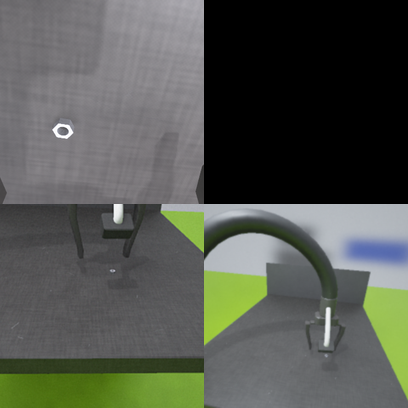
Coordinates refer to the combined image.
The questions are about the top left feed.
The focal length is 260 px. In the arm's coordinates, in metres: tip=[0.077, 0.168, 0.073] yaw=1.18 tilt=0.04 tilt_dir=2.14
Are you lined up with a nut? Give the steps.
Nut: pixel (63, 131)
Going straight down, the gripper lands at: (102, 125)
Error right in the image ≈ -0.022 m
Error up in the image ≈ -0.002 m
Image right, in the arm's axes = (cos(yaw), sin(yaw)) = (cos(1.18), sin(1.18)) = (0.381, 0.925)
Image up, in the arm's axes = (-sin(yaw), cos(yaw)) = (-0.925, 0.381)
Move = error right × image right + error up × image up = -0.022 × (0.381, 0.925) + (-0.002) × (-0.925, 0.381) = (-0.007, -0.021) m
Target = tip + move = (0.077, 0.168) + (-0.007, -0.021) = (0.070, 0.147) m
Length of the move = √((-0.007)² + (-0.021)²) = 0.022 m
Lined up (within 0.02 m)? 0.022 ≥ 0.02, so no
